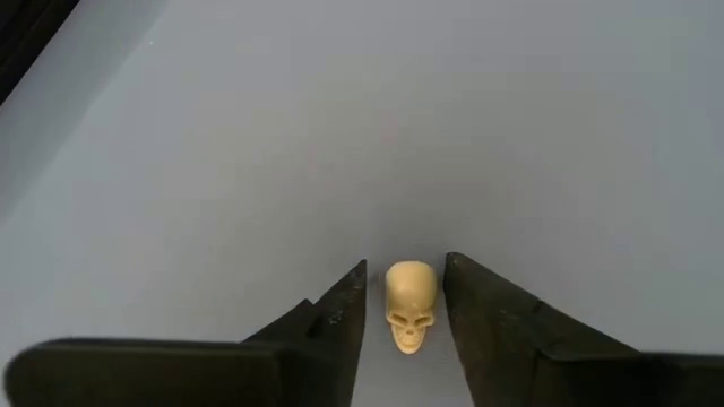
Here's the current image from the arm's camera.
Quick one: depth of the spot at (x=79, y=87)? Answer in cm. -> 10.8
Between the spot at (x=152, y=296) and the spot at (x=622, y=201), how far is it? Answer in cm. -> 13.1
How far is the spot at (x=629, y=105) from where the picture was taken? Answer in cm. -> 9.5
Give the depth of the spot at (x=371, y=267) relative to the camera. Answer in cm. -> 9.9
